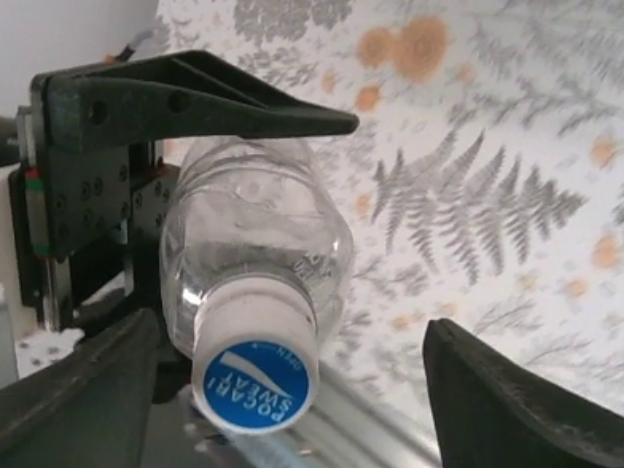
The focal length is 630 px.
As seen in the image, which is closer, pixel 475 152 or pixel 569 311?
pixel 569 311

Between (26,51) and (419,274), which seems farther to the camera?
(26,51)

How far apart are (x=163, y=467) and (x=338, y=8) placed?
0.503 meters

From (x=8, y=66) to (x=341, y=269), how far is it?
0.626 meters

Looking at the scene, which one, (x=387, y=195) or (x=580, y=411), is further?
(x=387, y=195)

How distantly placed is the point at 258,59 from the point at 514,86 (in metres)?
0.258

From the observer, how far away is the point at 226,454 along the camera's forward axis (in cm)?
60.0

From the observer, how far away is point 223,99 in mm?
227

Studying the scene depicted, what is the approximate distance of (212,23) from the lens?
0.627 metres

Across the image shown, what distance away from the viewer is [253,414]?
0.145 metres

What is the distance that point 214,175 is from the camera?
0.655ft

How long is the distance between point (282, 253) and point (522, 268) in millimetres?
267

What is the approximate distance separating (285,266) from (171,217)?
53mm

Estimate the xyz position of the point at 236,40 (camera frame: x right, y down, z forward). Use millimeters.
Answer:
(-73, -185, 600)

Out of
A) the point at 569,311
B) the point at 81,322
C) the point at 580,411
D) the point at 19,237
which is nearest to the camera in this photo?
the point at 580,411

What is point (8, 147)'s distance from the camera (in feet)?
0.766

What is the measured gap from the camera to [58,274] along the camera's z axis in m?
0.217

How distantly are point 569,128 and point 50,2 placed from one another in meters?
0.565

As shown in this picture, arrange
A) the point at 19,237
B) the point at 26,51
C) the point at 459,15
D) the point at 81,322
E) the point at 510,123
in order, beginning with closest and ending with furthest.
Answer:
the point at 19,237 → the point at 81,322 → the point at 510,123 → the point at 459,15 → the point at 26,51

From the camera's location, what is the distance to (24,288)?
0.694 feet

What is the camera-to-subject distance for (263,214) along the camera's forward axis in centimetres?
18.0

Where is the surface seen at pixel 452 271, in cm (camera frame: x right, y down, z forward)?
(9.7, 2.6, 43.2)

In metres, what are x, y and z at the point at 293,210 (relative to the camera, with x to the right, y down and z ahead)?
(-0.005, -0.007, 0.182)
